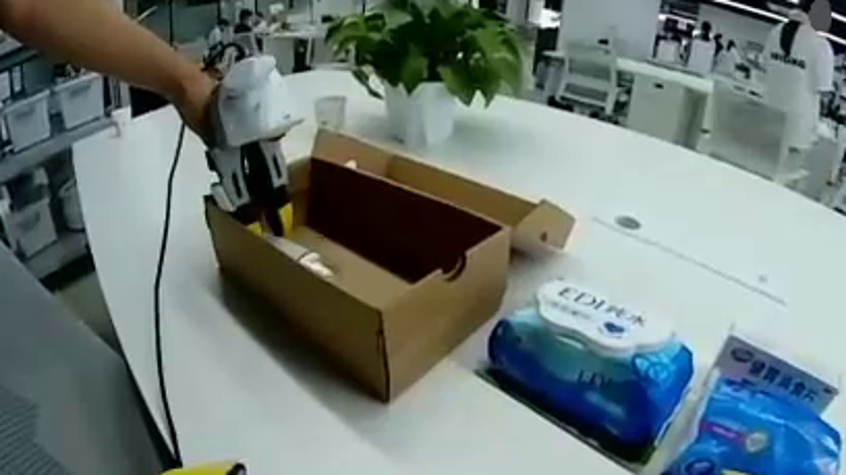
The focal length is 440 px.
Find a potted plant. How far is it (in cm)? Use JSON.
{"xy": [440, 50], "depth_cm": 70.3}
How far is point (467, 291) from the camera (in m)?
0.349
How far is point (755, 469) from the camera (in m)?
0.227
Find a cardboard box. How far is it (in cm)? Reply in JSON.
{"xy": [417, 258], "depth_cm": 44.6}
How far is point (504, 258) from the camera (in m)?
0.381
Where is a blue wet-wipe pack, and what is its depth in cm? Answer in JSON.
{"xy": [587, 359], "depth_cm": 29.5}
